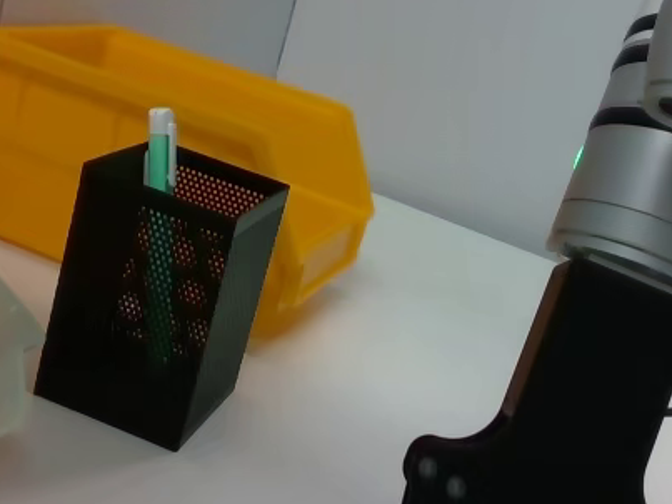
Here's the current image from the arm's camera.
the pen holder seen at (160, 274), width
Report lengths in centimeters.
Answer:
9.4 cm
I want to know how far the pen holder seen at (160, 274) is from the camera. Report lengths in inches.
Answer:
16.7 in
